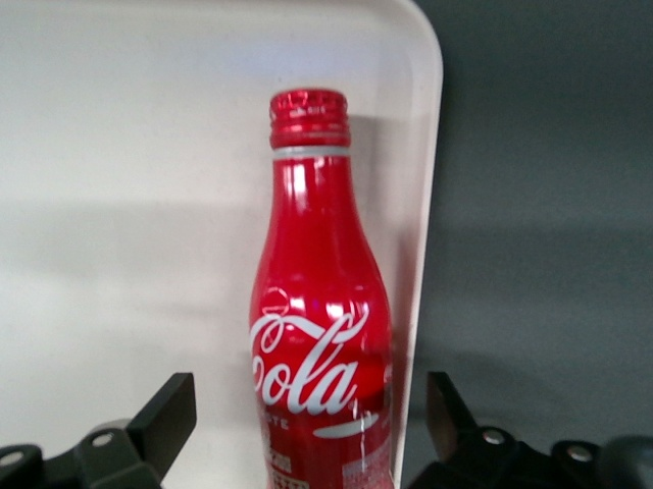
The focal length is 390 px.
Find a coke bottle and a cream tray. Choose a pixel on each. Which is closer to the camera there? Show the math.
Coke bottle: pixel (319, 305), depth ≈ 13.5 cm
Cream tray: pixel (132, 153), depth ≈ 18.1 cm
Compare the depths: 13.5 < 18.1
Answer: coke bottle
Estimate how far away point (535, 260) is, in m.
0.18
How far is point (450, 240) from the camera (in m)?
0.18
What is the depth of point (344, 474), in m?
0.14
